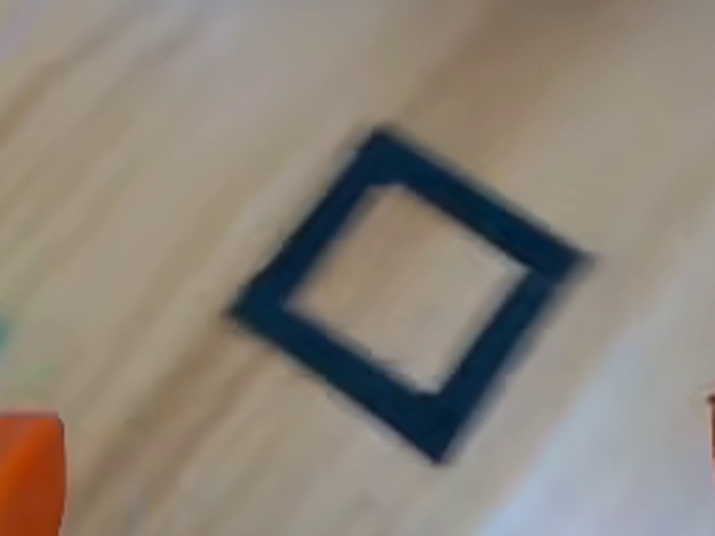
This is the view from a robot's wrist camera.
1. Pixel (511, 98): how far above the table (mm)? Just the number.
0
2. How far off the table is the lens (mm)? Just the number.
396
